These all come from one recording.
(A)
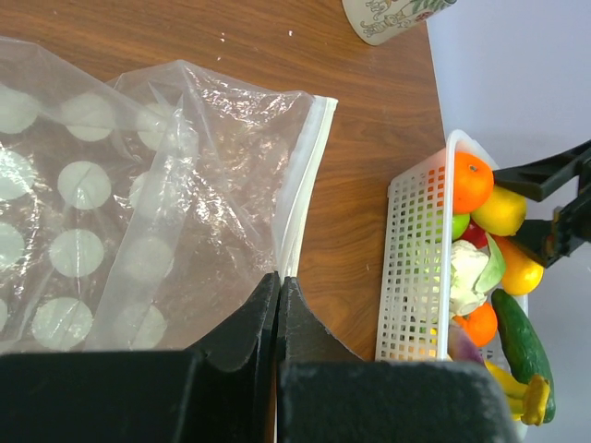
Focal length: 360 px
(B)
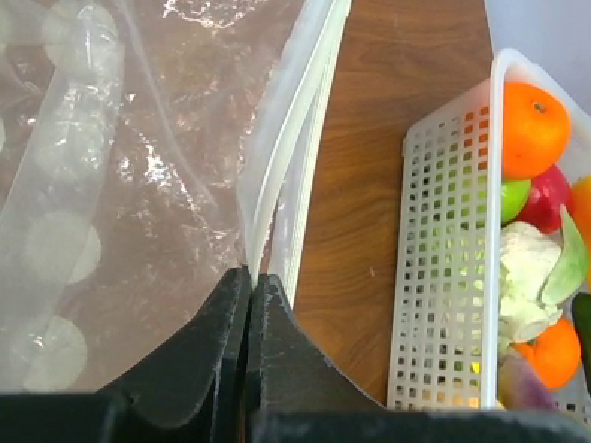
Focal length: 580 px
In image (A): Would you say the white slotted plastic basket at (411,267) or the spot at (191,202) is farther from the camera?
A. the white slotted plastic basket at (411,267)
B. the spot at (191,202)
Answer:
A. the white slotted plastic basket at (411,267)
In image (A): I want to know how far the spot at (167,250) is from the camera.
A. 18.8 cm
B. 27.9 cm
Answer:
B. 27.9 cm
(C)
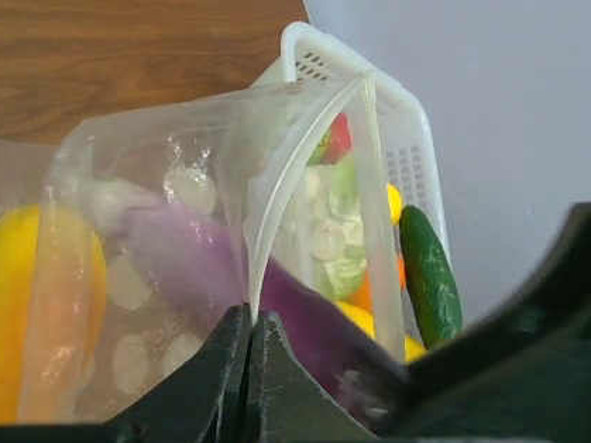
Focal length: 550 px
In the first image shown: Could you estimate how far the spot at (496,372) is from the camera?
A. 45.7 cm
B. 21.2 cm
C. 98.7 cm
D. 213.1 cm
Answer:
A. 45.7 cm
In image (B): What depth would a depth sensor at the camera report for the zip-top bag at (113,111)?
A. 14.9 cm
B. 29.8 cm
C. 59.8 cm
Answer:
B. 29.8 cm
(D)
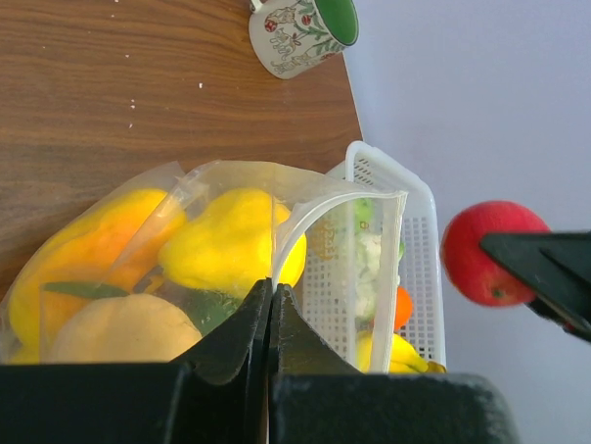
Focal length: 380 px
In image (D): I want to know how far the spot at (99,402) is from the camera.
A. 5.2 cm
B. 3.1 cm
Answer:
B. 3.1 cm
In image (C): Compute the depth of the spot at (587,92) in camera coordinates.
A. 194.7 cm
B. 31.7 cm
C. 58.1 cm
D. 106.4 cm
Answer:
C. 58.1 cm
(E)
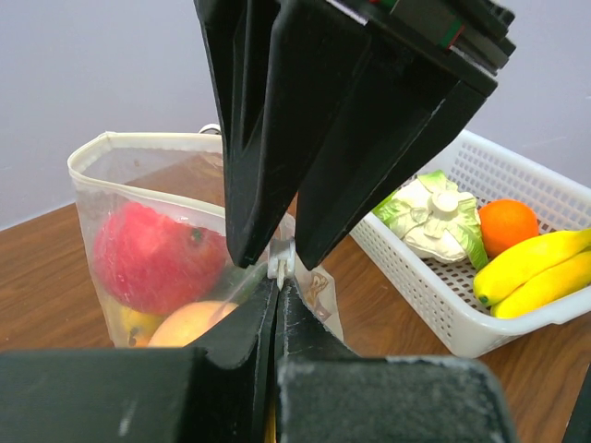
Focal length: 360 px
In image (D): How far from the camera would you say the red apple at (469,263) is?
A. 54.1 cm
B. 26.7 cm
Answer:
B. 26.7 cm
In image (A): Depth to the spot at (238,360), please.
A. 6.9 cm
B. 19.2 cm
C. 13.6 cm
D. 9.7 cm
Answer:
A. 6.9 cm
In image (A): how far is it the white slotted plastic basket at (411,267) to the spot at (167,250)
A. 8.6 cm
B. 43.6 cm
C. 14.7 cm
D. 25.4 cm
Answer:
D. 25.4 cm
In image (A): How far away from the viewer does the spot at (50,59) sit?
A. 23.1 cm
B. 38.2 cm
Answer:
A. 23.1 cm
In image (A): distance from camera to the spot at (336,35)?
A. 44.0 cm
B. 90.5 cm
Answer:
A. 44.0 cm
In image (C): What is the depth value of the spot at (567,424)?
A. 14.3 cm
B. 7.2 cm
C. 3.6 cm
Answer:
A. 14.3 cm
